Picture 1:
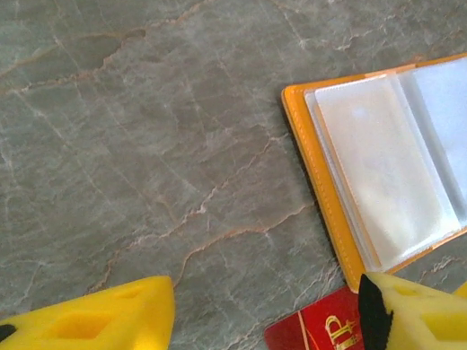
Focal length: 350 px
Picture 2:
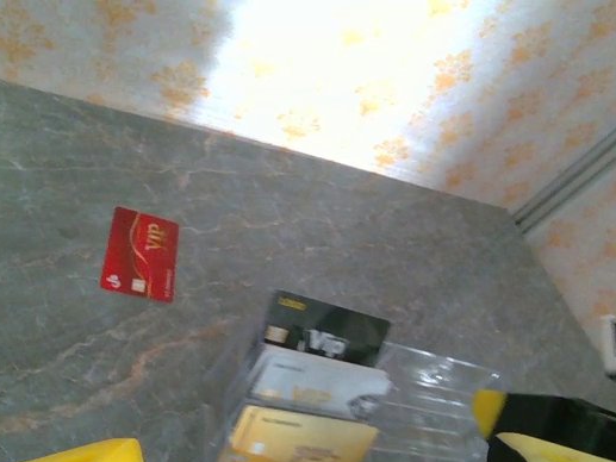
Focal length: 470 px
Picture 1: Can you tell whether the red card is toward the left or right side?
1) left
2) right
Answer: 2)
